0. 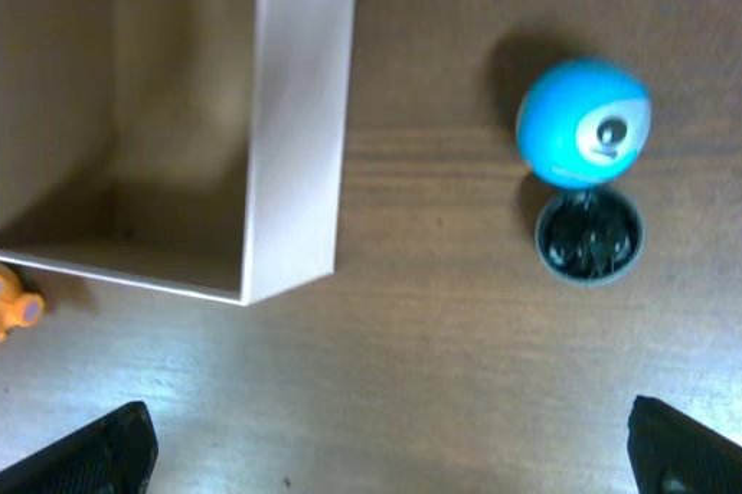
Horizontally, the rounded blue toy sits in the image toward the right.
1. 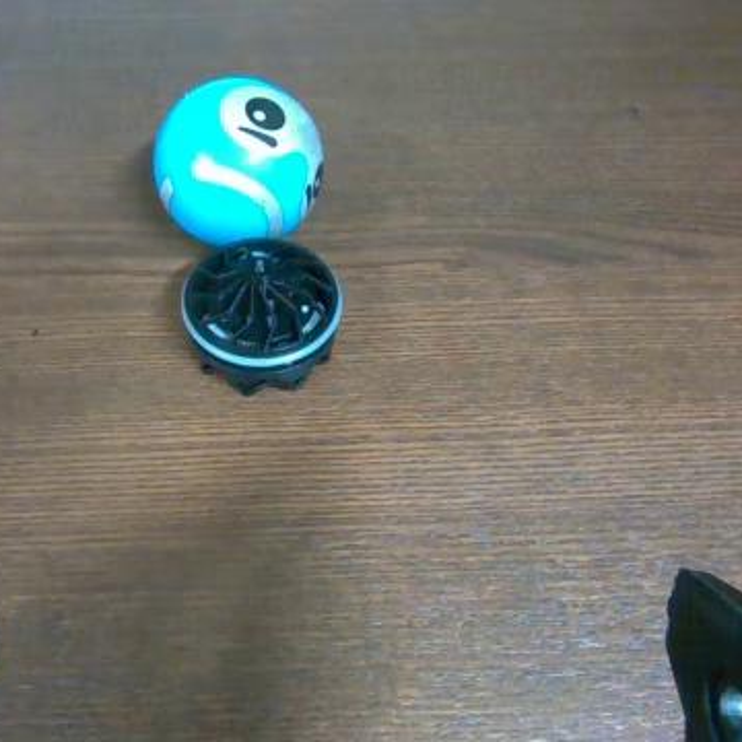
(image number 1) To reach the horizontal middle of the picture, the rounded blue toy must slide right.
